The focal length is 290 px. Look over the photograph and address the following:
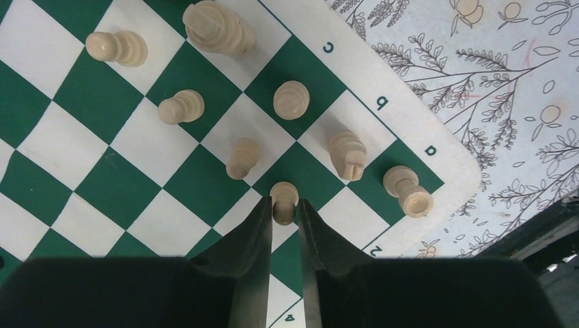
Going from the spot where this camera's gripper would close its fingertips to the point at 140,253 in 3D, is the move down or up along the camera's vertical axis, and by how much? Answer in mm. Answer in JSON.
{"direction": "down", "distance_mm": 35}

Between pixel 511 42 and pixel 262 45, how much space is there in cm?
11.7

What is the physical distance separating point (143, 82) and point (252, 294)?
0.433 ft

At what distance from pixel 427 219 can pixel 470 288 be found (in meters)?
0.15

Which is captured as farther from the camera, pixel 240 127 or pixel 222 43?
pixel 240 127

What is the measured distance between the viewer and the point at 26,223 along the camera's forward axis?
18.2 centimetres

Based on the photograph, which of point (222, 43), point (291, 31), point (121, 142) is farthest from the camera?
point (121, 142)

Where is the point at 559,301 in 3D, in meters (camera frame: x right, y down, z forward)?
(0.163, 0.082, 0.177)

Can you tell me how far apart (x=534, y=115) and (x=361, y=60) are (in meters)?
0.09

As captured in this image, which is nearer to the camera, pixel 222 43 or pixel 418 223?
pixel 222 43

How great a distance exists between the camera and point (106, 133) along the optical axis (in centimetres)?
16.0

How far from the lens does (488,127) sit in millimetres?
149

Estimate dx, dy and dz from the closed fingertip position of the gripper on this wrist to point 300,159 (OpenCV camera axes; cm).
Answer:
(0.7, -2.3, 1.0)

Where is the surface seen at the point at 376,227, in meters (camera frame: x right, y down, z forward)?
(0.049, 0.035, 0.169)

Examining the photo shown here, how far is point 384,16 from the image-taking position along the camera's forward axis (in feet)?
0.45

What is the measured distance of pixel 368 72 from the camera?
0.469 ft

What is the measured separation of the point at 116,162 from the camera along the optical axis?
16.5 cm

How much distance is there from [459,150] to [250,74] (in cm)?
11.4

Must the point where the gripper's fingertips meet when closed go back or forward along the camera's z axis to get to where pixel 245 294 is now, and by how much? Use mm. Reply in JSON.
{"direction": "back", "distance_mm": 97}

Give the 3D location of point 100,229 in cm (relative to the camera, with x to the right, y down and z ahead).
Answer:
(-11.8, 3.8, 18.0)

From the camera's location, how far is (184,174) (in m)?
0.17

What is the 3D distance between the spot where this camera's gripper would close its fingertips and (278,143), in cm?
3.2

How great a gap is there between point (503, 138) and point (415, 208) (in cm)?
6.6

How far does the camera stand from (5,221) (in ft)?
0.60

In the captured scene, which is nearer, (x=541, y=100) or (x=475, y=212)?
(x=541, y=100)

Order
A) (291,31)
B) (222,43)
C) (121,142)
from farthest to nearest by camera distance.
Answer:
(121,142), (291,31), (222,43)

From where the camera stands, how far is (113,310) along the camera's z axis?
30 millimetres
